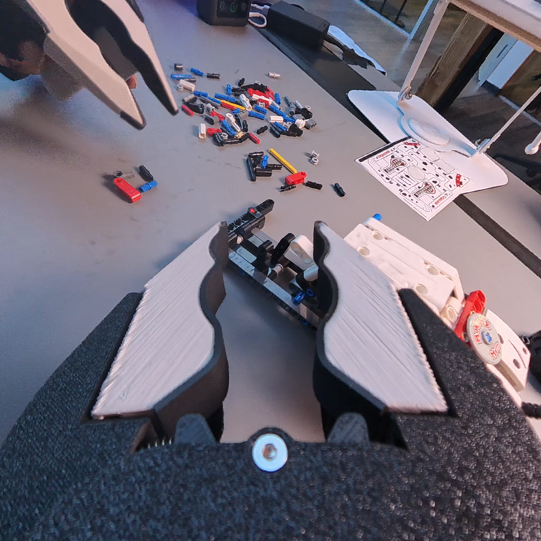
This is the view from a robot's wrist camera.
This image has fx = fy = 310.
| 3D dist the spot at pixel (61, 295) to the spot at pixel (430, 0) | 4.37 m. |
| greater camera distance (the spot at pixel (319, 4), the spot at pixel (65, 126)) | The spot at pixel (319, 4). |
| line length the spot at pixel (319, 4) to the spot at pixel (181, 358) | 4.20 m. |
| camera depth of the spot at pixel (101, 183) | 0.24 m. |
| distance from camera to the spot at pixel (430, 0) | 3.00 m. |
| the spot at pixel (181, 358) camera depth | 0.07 m. |
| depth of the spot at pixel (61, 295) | 0.19 m. |
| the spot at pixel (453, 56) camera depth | 2.01 m. |
